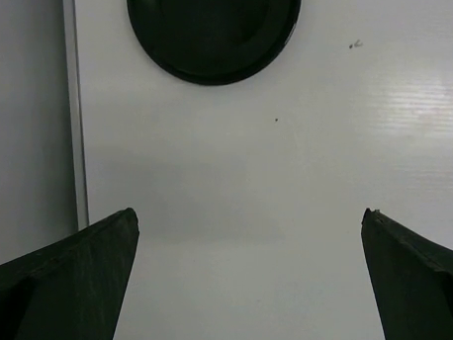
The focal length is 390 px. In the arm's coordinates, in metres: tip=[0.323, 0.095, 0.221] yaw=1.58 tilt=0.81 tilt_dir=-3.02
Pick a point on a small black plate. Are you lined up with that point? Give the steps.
Small black plate: at (214, 3)
Going straight down, the gripper lands at: (283, 175)
Error right in the image ≈ -0.058 m
Error up in the image ≈ 0.150 m
Image right, in the arm's axes = (cos(yaw), sin(yaw)) = (cos(1.58), sin(1.58)) = (-0.009, 1.000)
Image up, in the arm's axes = (-sin(yaw), cos(yaw)) = (-1.000, -0.009)
Move = error right × image right + error up × image up = -0.058 × (-0.009, 1.000) + 0.150 × (-1.000, -0.009) = (-0.149, -0.059) m
Target = tip + move = (0.323, 0.095) + (-0.149, -0.059) = (0.174, 0.036) m
Length of the move = √((-0.149)² + (-0.059)²) = 0.160 m
Lined up (within 0.02 m)? 0.160 ≥ 0.02, so no
